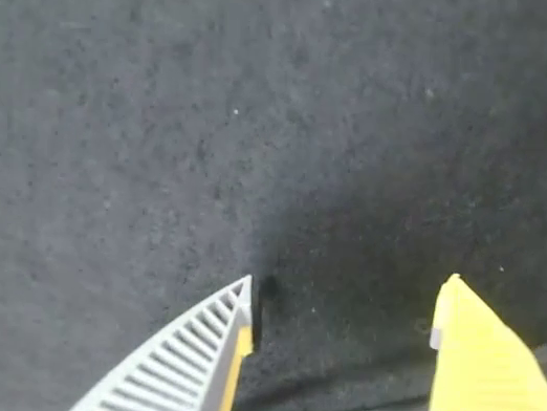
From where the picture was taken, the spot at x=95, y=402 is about 0.083 m away.
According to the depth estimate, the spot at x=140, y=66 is 0.115 m from the camera.
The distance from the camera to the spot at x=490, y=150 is 0.112 m.
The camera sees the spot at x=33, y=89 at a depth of 0.119 m.
